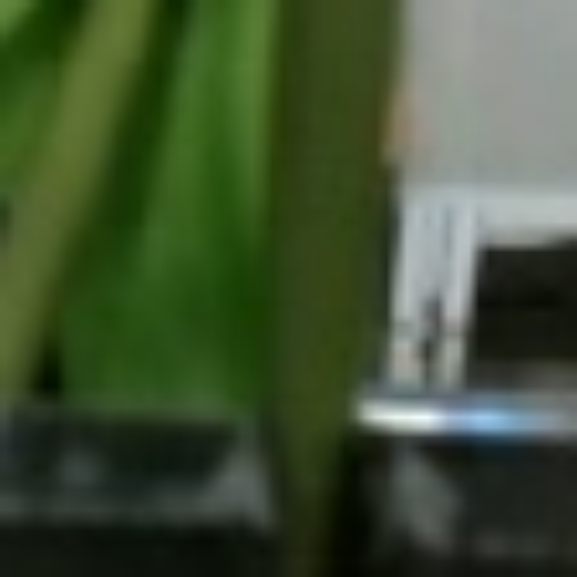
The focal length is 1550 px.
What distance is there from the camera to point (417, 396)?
0.472 metres

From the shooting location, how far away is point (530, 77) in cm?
32.2

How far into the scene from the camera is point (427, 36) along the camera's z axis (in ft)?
1.043

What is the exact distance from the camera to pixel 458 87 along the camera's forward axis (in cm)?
32.3
